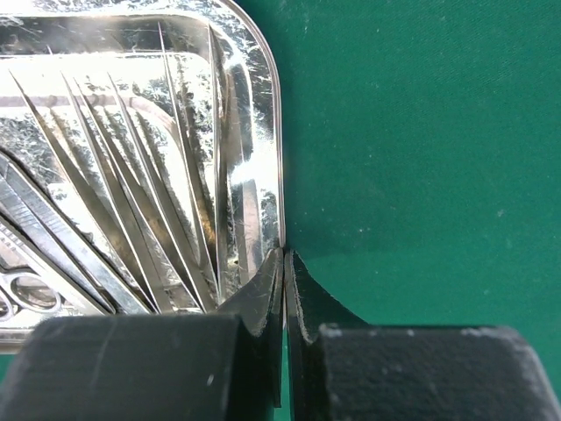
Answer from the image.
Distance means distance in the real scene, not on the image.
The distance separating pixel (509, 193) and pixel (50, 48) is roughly 17.0 centimetres.
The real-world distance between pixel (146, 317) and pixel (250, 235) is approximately 11.0 centimetres.
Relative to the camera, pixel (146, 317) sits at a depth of 3.3 centimetres.
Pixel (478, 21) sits 10.7 centimetres from the camera.
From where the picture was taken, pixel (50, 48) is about 10.5 centimetres away.
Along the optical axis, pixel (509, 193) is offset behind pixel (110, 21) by 3.5 centimetres.
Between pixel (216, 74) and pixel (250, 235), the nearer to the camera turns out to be pixel (216, 74).
